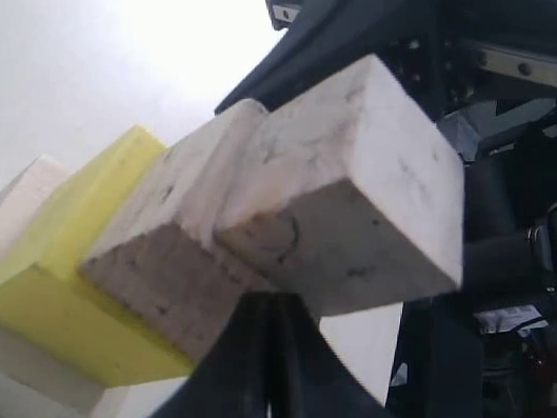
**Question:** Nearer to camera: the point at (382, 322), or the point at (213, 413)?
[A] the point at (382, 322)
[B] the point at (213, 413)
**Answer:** B

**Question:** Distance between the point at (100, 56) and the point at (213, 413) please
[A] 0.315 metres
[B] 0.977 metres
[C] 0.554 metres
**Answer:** A

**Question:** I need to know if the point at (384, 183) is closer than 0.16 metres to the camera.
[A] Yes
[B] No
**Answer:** A

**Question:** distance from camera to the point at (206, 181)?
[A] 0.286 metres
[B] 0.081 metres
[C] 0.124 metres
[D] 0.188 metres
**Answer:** C

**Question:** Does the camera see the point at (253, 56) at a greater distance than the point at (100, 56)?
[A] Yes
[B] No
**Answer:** A

